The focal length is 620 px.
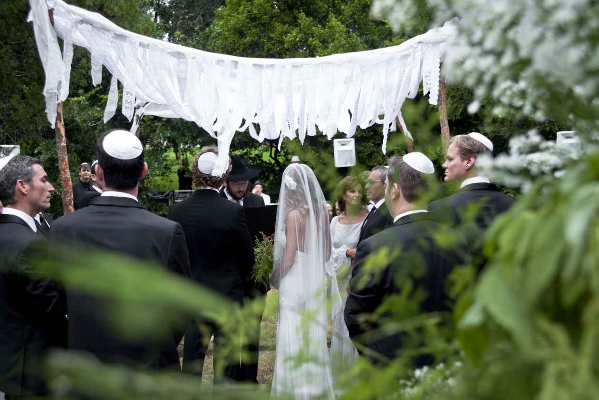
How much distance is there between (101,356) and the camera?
2.77 m

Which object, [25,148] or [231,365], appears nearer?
[231,365]

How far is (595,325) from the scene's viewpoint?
0.53 metres

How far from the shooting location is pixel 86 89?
18594 millimetres

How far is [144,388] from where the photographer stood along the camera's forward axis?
1.72ft

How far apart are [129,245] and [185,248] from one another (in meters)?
0.28

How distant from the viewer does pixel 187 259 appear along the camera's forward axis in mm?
2953

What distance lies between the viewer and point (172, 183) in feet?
69.2

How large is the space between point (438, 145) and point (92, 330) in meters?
2.08

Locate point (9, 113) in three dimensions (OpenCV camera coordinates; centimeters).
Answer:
(-403, -121, 866)

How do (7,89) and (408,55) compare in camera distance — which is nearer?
(408,55)

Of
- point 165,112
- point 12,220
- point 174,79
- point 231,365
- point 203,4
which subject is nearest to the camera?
point 12,220

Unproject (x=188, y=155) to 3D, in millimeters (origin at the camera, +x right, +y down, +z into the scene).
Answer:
(-4132, -1647, 23062)

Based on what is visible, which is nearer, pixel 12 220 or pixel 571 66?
pixel 571 66

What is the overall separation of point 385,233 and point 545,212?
1.87m

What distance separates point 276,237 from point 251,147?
41.0 feet

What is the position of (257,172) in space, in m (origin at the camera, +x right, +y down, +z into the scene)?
(-0.50, -0.33, 7.54)

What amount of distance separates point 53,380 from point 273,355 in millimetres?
6523

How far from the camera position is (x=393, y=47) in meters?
6.02

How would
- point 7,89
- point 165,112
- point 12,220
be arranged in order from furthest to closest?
1. point 7,89
2. point 165,112
3. point 12,220

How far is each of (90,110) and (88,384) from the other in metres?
15.0

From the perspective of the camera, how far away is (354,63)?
6023 millimetres

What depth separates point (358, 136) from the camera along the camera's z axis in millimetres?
16719
